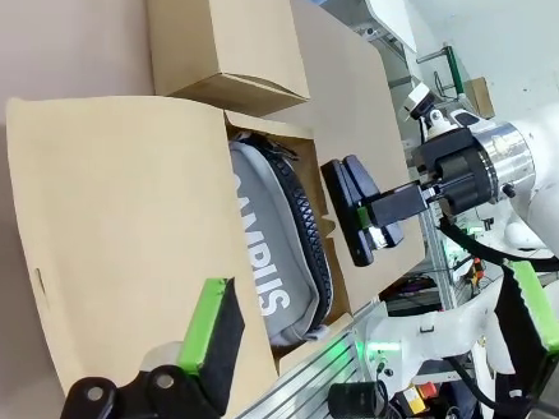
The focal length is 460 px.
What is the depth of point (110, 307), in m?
0.249
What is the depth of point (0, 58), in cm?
27.6
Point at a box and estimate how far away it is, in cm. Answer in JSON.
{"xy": [221, 18], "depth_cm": 41.9}
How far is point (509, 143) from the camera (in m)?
0.495
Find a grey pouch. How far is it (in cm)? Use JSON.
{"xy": [289, 261], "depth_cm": 44.9}
